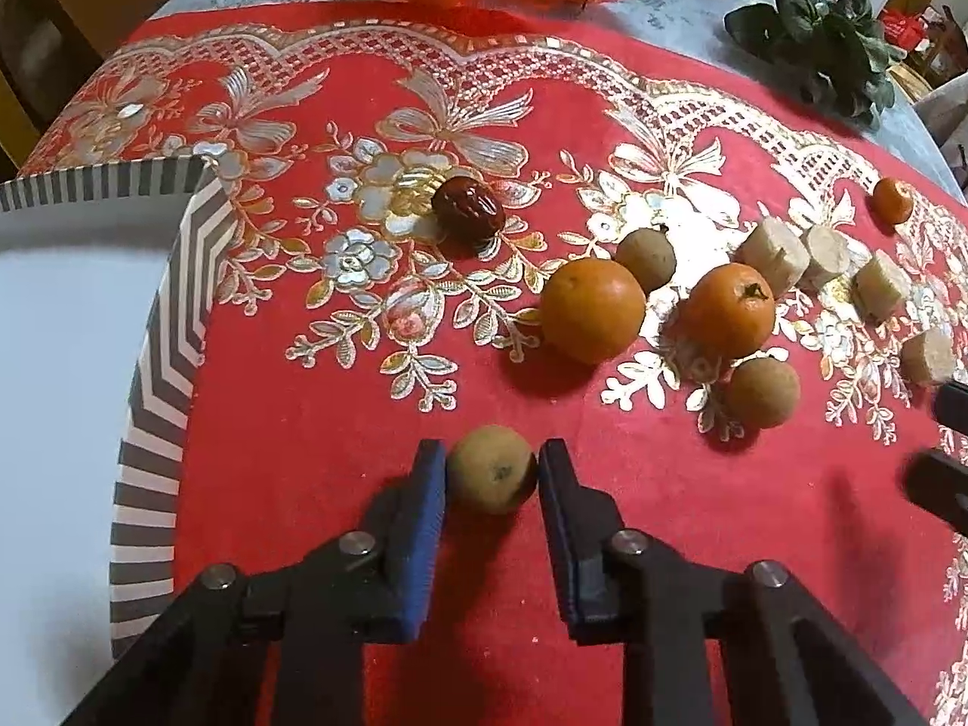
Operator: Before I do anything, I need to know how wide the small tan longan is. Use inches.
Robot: 0.9 inches
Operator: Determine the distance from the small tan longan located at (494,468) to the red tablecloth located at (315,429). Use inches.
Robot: 2.4 inches
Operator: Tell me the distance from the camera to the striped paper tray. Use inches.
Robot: 4.3 inches
